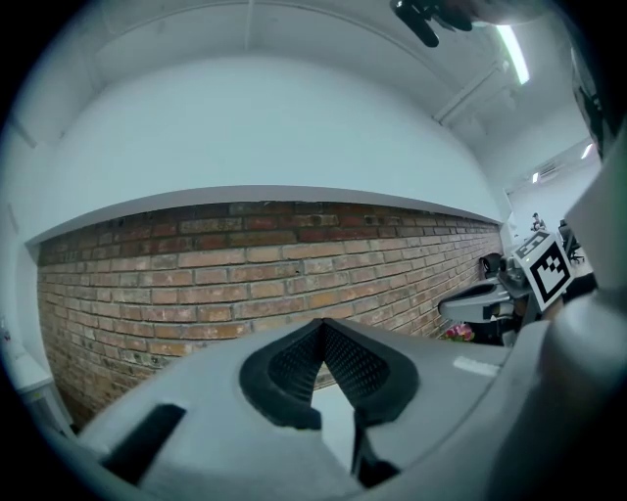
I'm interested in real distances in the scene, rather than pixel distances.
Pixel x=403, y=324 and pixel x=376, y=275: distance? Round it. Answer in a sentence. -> The Euclidean distance from pixel x=403, y=324 to pixel x=376, y=275 measures 0.27 m.
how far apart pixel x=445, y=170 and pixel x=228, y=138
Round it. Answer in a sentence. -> The distance from pixel x=445, y=170 to pixel x=228, y=138 is 1.29 m.
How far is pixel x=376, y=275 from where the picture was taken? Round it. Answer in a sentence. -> The z-distance from the camera to pixel x=376, y=275 is 0.59 m.
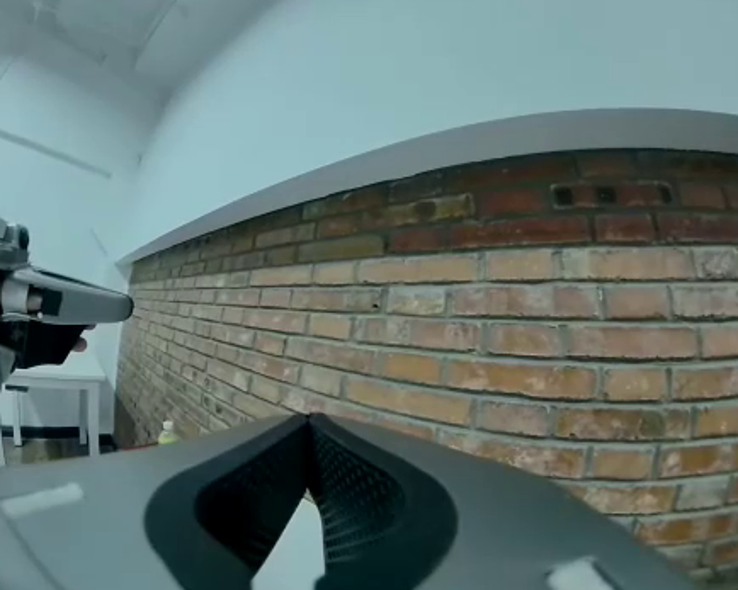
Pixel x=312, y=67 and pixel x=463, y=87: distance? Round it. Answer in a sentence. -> The Euclidean distance from pixel x=312, y=67 to pixel x=463, y=87 measures 0.44 m.
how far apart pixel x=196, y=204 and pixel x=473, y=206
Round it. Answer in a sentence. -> The distance from pixel x=196, y=204 to pixel x=473, y=206 is 0.77 m.
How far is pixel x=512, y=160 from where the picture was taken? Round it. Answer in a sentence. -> The z-distance from the camera to pixel x=512, y=160 is 0.43 m.
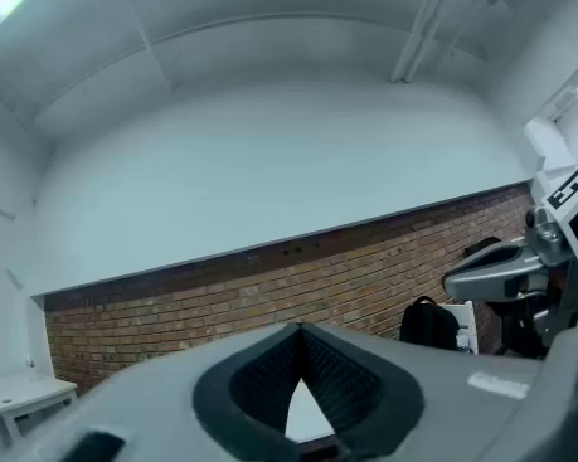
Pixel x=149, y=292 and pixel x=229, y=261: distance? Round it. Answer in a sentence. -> The Euclidean distance from pixel x=149, y=292 to pixel x=229, y=261 measures 0.58 m.
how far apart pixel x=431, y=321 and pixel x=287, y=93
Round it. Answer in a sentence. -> The distance from pixel x=431, y=321 to pixel x=287, y=93 is 1.77 m.
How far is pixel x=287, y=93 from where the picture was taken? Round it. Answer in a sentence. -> The z-distance from the camera to pixel x=287, y=93 is 1.32 m.
